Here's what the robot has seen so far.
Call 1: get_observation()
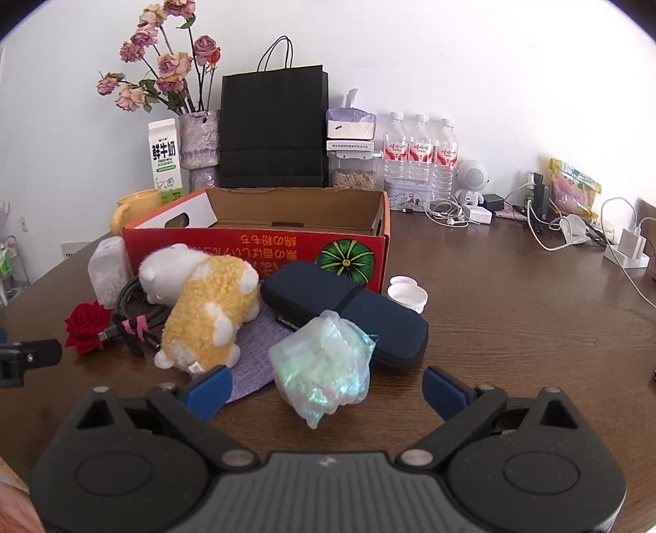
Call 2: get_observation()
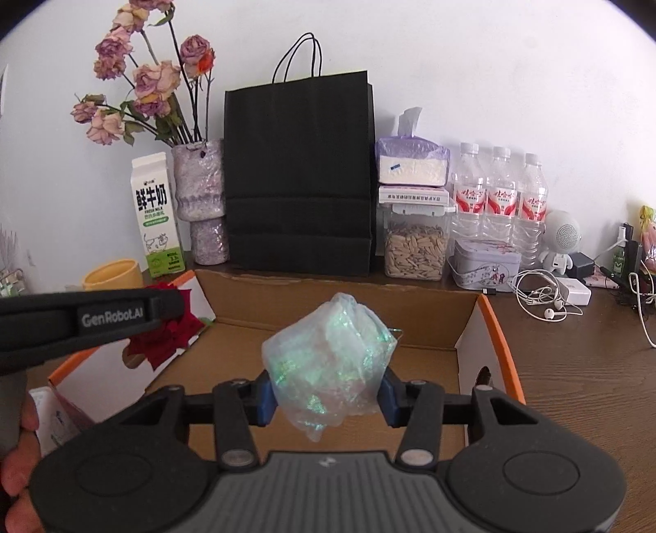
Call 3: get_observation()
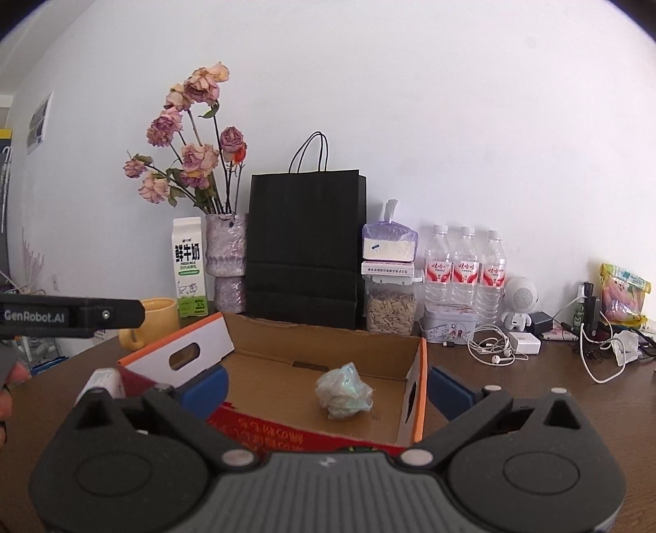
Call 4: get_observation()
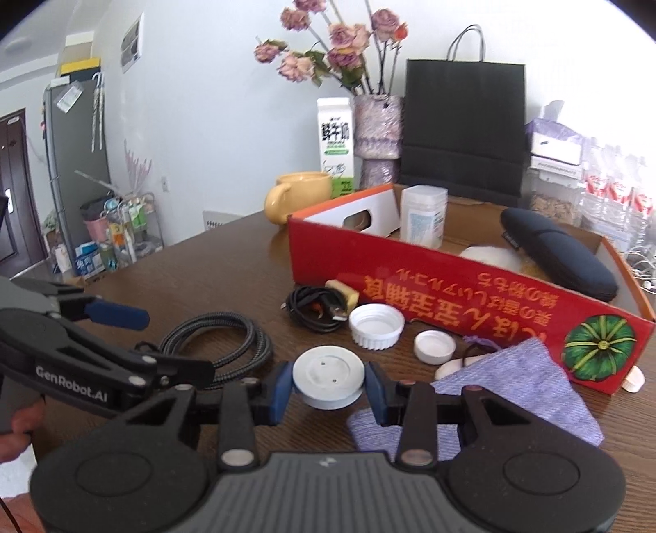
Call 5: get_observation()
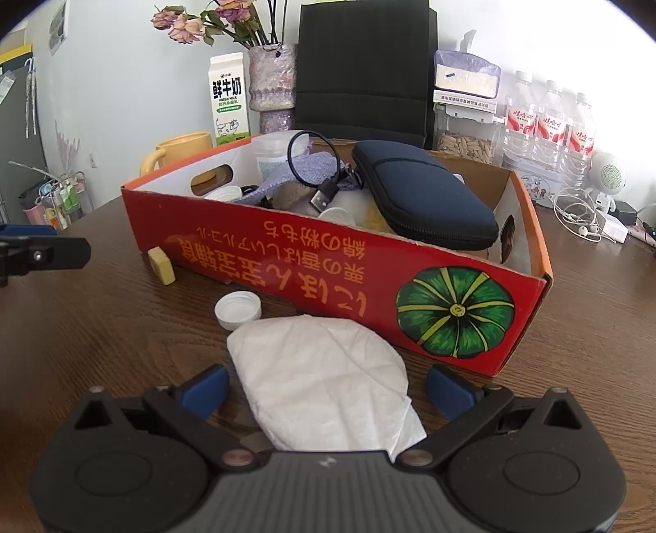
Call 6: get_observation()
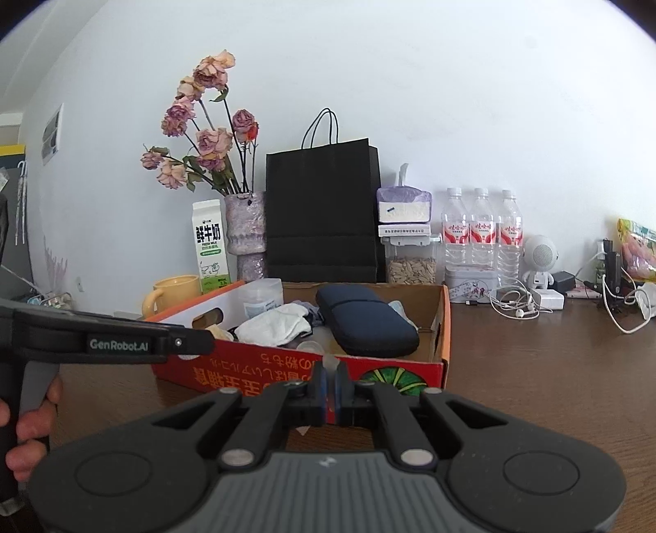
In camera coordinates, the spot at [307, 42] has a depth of 62 cm.
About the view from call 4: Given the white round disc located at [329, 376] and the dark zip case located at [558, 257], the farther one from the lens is the dark zip case.
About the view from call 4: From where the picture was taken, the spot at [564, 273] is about 17 cm away.
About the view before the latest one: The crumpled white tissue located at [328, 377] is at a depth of 14 cm.
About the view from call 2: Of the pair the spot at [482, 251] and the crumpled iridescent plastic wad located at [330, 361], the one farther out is the spot at [482, 251].
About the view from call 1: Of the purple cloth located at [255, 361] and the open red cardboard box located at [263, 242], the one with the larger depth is the open red cardboard box.
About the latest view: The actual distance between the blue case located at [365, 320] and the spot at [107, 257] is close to 136 cm.
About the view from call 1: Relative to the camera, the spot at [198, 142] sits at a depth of 63 cm.
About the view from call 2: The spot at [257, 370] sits 29 cm from the camera.
